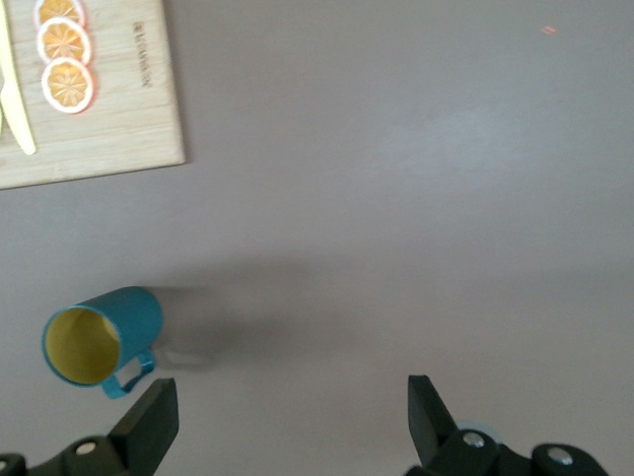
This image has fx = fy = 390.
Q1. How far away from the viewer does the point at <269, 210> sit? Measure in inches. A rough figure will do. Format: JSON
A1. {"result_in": 18}

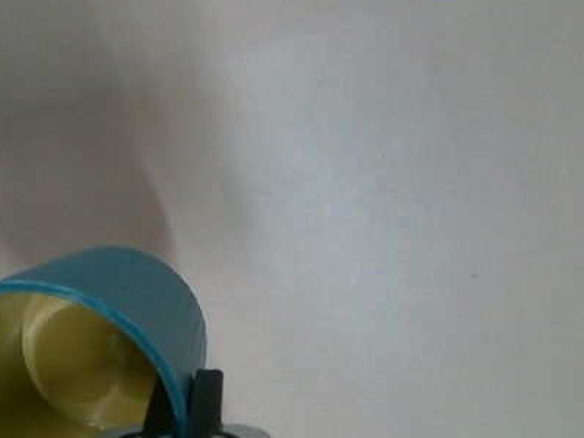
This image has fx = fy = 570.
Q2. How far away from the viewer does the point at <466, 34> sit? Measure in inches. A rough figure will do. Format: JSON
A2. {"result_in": 11}

